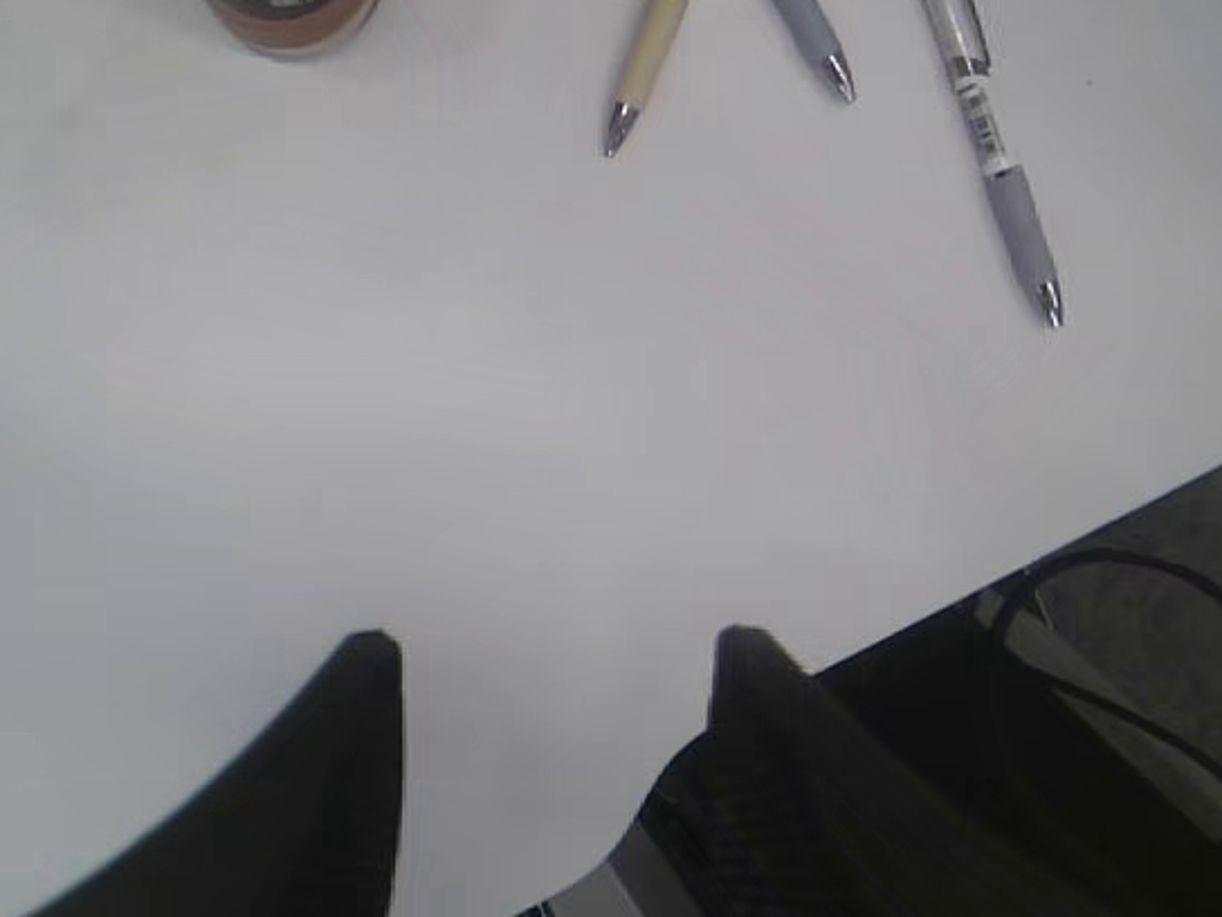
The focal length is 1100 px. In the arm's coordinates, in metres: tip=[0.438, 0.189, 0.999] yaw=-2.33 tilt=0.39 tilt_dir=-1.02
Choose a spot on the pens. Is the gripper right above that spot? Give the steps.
Pens: pixel (987, 109)
Going straight down, the gripper lands at: (468, 525)
Gap right in the image ≈ 0.170 m
Gap up in the image ≈ 0.139 m
Image right, in the arm's axes = (cos(yaw), sin(yaw)) = (cos(-2.33), sin(-2.33)) = (-0.688, -0.725)
Image up, in the arm's axes = (-sin(yaw), cos(yaw)) = (0.725, -0.688)
Move = gap right × image right + gap up × image up = 0.170 × (-0.688, -0.725) + 0.139 × (0.725, -0.688) = (-0.016, -0.219) m
Goal = tip + move = (0.438, 0.189) + (-0.016, -0.219) = (0.422, -0.030) m
Length of the move = √((-0.016)² + (-0.219)²) = 0.220 m
Lined up (within 0.02 m)? 0.220 ≥ 0.02, so no
